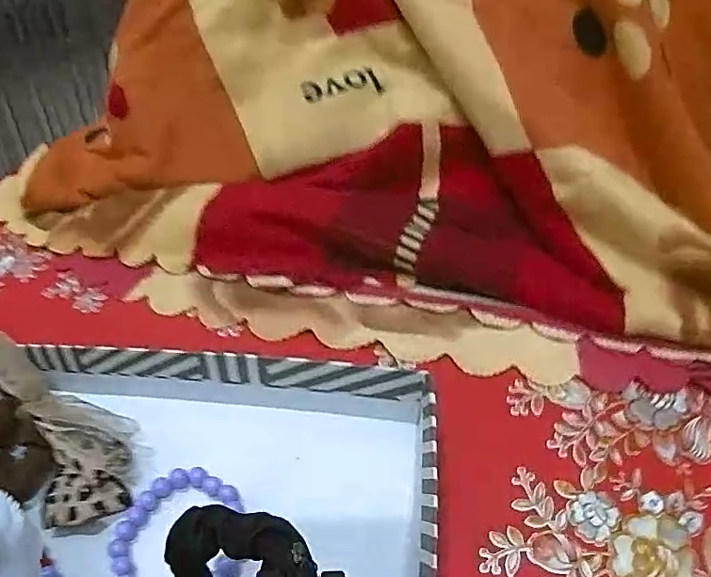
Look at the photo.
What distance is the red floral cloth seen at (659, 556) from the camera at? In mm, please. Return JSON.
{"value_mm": 228}
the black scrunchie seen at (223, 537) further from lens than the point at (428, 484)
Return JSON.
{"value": false}
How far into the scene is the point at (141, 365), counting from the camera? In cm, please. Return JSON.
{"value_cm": 27.8}
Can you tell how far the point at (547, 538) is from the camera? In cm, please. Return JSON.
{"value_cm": 23.7}
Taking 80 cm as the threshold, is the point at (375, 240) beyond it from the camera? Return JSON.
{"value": false}
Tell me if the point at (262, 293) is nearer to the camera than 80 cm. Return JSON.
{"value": true}
